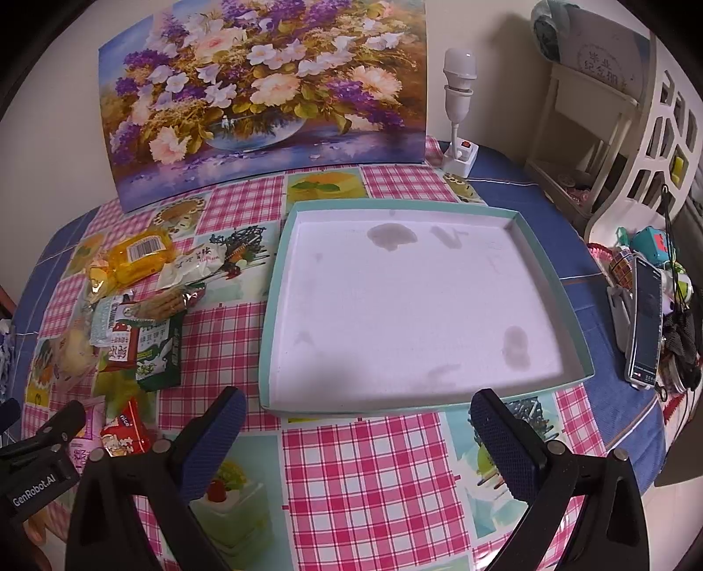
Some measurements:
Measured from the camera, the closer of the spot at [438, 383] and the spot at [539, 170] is the spot at [438, 383].
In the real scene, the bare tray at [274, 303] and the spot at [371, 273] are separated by 9.9 cm, point to point.
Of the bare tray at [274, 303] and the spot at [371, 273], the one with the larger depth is the spot at [371, 273].
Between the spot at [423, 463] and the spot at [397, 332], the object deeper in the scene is the spot at [397, 332].
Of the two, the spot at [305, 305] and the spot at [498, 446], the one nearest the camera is the spot at [498, 446].
